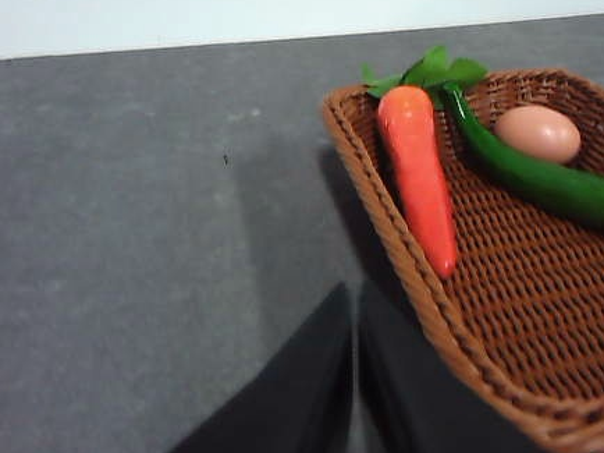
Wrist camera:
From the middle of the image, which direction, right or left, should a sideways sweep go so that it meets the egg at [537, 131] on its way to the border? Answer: Right
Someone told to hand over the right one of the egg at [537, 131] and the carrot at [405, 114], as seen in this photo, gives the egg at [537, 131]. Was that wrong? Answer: No
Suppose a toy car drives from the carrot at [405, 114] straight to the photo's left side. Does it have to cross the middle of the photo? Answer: Yes
